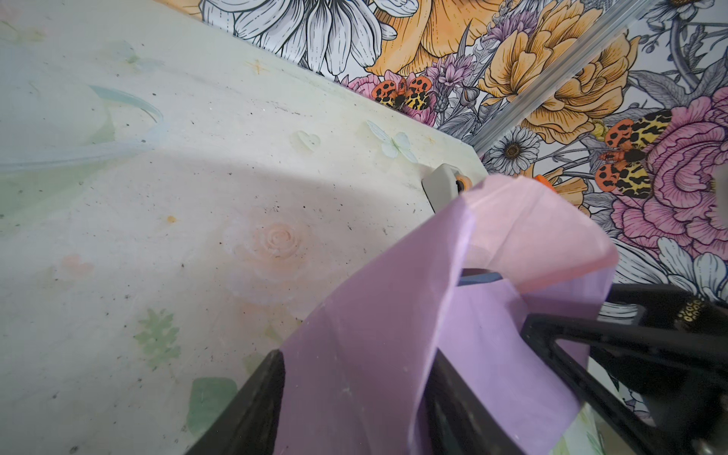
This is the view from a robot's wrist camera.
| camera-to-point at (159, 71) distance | 27.7 cm |
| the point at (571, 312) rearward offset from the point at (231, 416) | 7.7 cm |
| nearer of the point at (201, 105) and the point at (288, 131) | the point at (201, 105) |
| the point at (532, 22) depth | 51.6 cm |
